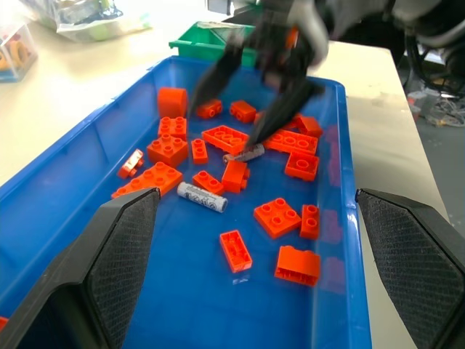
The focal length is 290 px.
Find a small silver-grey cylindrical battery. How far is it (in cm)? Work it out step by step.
Pixel: (192, 193)
Edge pixels: (178, 187), (225, 206)
Apparent span = sqrt((225 - 178)^2 + (206 - 187)^2) = 51 px
Real span ≈ 4.7 cm
Distance from the camera = focal length * real span / apparent span = 290 * 4.7 / 51 = 26.7 cm
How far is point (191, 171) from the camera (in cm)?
28.8
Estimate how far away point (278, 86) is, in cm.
26.6
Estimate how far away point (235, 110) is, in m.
0.36
